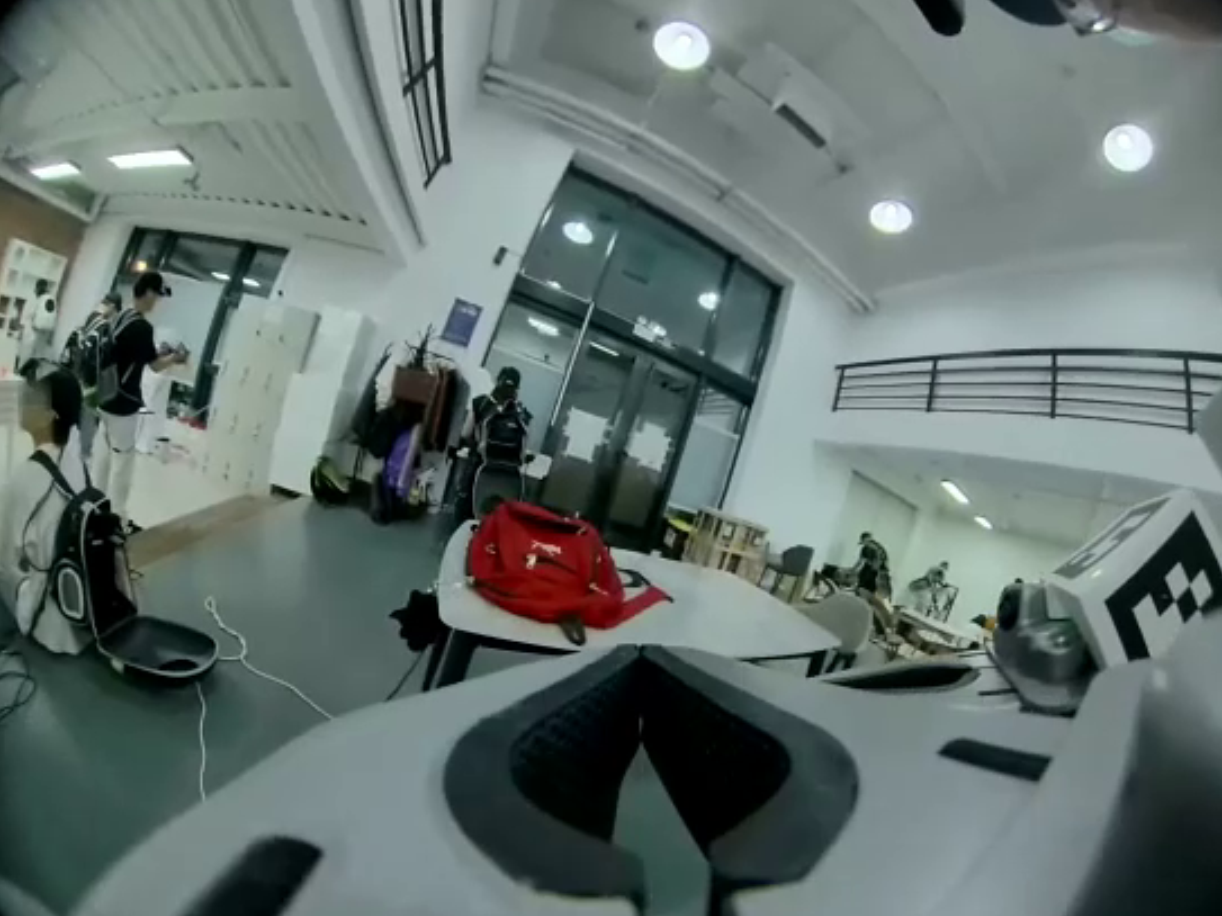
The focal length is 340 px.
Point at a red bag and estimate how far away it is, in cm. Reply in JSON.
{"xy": [550, 568], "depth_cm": 72.4}
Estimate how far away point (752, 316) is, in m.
4.596
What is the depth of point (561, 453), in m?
3.850
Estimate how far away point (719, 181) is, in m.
3.296
